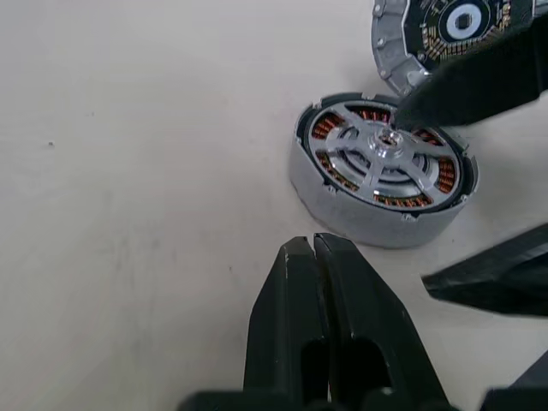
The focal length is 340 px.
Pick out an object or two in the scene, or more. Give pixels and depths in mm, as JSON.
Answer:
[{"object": "shiny silver spoked rotor", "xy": [383, 152], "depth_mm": 161}, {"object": "grey lid", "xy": [429, 34], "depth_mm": 161}, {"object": "silver-grey round motor housing", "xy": [381, 172], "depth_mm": 156}]

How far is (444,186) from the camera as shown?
0.16m

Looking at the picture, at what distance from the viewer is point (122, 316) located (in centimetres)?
11.8

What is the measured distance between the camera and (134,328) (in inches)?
4.59

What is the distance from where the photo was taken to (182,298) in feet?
0.41

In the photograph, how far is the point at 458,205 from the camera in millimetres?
149

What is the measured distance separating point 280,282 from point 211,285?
0.215 ft

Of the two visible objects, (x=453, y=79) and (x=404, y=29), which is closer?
(x=453, y=79)

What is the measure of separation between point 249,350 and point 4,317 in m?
0.10

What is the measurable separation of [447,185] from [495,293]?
8.2 centimetres

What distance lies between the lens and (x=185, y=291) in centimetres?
12.6

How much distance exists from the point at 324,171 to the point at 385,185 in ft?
0.10

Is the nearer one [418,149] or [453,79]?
[453,79]

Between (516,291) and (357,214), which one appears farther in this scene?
(357,214)

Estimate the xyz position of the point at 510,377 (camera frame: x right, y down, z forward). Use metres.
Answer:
(0.089, 0.063, 0.126)

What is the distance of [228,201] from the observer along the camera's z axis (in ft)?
0.51

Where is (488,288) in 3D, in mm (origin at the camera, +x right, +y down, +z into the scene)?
(55, 20, 86)

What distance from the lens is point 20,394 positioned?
100 millimetres
